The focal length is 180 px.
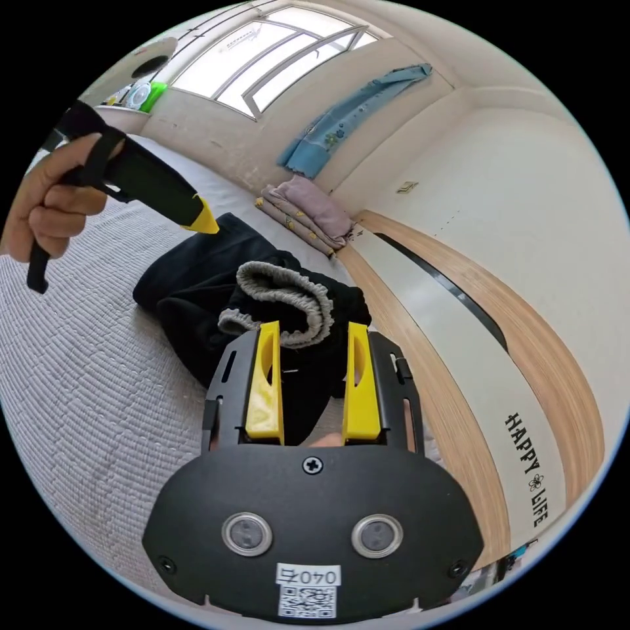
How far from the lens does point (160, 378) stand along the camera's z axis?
217mm

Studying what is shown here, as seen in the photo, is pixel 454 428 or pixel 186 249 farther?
pixel 454 428

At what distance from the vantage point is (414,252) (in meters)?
0.997

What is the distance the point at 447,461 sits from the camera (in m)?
0.386

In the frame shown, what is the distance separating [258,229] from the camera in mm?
973

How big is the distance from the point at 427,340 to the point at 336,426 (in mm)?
520

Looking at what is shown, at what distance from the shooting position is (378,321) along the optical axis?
88.7 cm

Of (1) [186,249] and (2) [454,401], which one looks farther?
(2) [454,401]

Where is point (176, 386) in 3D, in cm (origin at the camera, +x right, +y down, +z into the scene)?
(-21.9, 10.0, 22.9)

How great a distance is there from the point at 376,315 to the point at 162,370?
88.2 cm

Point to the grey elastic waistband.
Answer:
(289, 298)

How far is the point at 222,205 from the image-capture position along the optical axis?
87.8 centimetres

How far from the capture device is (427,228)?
1.021 metres

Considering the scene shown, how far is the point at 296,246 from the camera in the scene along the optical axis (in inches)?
47.90

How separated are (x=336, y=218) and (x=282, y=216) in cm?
51.4

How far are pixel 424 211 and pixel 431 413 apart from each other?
1.357m

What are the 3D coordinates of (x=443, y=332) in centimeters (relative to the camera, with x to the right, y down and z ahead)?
(50.9, 3.8, 64.5)

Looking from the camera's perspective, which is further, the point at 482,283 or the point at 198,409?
the point at 482,283
